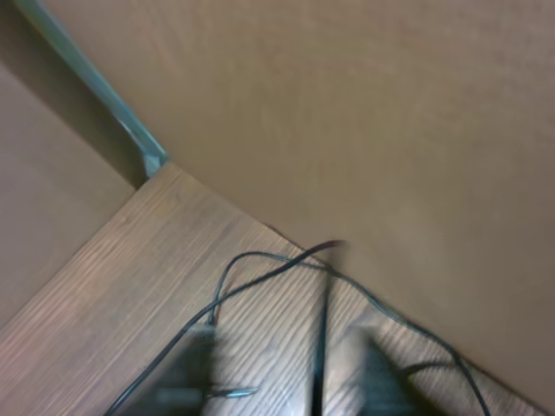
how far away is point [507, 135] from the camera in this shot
12.2 centimetres
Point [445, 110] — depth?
13.1 centimetres
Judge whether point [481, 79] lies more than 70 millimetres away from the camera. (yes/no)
yes
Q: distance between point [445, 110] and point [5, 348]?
61.8 centimetres
